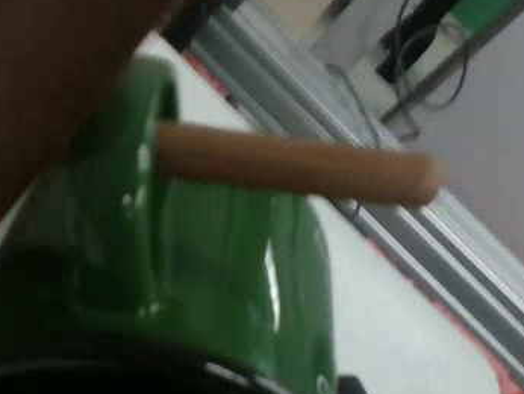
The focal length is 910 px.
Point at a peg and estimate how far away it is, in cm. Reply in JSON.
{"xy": [296, 167], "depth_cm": 13.6}
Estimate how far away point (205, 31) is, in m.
0.878
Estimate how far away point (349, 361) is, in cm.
60.4
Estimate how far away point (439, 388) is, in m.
0.642
